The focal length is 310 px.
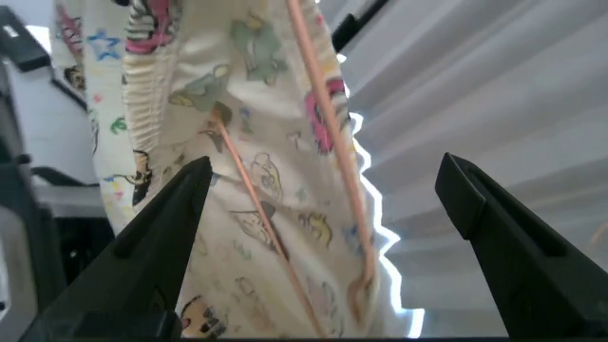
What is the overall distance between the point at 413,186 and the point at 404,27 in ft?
2.028

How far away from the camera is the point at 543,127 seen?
2.726 ft

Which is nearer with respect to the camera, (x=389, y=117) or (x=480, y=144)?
(x=480, y=144)

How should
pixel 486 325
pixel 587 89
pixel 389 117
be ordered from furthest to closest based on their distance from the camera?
pixel 389 117, pixel 486 325, pixel 587 89

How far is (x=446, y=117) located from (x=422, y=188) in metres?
0.288

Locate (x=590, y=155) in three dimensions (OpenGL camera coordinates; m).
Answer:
(0.713, 0.033, -0.753)

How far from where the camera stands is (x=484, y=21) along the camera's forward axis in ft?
3.045

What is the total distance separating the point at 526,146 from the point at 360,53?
79.1 centimetres

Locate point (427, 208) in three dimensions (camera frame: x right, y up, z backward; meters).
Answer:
(0.484, -0.154, -1.195)

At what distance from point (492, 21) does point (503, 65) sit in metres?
0.137

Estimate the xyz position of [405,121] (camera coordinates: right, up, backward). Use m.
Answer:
(0.412, 0.192, -1.235)

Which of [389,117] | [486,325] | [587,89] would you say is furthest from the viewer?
[389,117]

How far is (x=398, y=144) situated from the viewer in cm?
127.9

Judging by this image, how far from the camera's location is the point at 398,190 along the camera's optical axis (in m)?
1.309

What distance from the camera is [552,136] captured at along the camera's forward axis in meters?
0.816

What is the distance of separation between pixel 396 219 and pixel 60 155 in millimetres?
1242

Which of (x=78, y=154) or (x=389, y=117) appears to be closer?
(x=78, y=154)

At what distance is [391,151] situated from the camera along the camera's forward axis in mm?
1312

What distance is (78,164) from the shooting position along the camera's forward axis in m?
0.951

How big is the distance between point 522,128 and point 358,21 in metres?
0.583

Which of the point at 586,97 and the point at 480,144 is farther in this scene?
the point at 480,144

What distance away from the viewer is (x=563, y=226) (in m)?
0.808

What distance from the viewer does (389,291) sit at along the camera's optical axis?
133.8 centimetres
